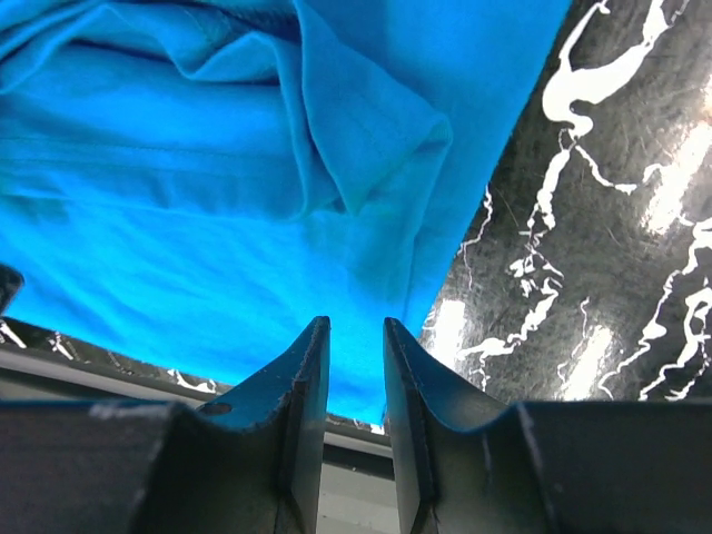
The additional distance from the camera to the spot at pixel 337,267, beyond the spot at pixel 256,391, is 7.4 cm.
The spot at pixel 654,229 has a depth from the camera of 13.3 cm.
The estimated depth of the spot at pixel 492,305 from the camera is 16.5 cm.
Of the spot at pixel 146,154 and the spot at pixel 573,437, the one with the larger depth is the spot at pixel 146,154.
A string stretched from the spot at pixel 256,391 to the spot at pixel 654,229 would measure 12.7 cm.
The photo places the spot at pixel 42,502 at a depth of 3.0 cm.
